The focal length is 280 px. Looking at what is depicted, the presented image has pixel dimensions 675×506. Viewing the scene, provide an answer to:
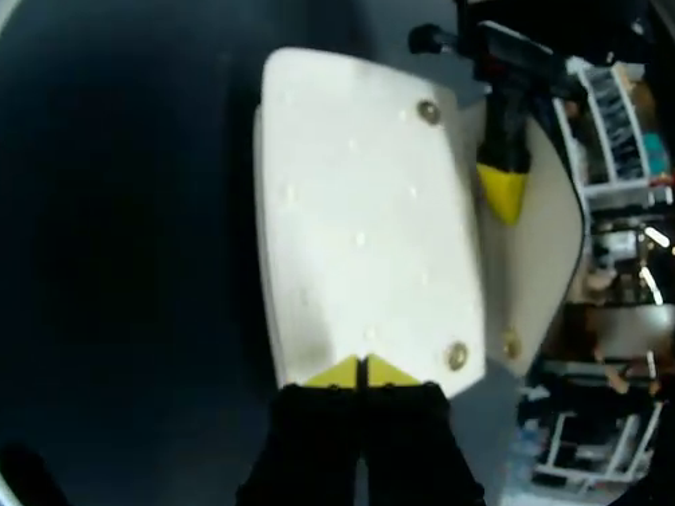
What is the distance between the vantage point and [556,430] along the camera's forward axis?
2314 millimetres

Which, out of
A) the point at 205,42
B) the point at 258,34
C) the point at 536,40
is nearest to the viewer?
the point at 536,40

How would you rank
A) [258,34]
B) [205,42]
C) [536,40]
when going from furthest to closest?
[258,34] → [205,42] → [536,40]

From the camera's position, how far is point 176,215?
140 millimetres

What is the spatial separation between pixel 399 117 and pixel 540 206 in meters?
0.095

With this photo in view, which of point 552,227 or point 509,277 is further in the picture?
point 509,277

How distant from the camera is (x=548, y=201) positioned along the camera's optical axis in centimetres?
12.5

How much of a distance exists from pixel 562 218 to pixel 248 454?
0.237 m

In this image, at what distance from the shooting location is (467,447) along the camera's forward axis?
30.9cm

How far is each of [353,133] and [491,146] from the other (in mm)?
80

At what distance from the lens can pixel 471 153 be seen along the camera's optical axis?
16.6 centimetres

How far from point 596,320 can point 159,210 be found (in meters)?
4.795

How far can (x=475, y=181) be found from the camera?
17.4 cm

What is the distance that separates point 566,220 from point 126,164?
0.239 metres

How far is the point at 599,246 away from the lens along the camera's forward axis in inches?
104.13

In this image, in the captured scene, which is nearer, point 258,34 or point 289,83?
point 289,83

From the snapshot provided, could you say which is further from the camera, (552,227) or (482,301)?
(482,301)

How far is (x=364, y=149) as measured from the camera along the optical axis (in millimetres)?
129

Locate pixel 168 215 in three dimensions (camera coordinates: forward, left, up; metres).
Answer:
(0.137, 0.094, 0.020)

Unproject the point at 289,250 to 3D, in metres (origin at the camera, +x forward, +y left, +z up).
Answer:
(0.113, 0.019, 0.001)

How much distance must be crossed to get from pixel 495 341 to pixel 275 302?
152 mm

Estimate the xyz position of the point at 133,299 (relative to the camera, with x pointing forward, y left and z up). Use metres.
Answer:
(0.123, 0.109, -0.025)

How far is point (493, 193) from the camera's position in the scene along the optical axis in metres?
0.151
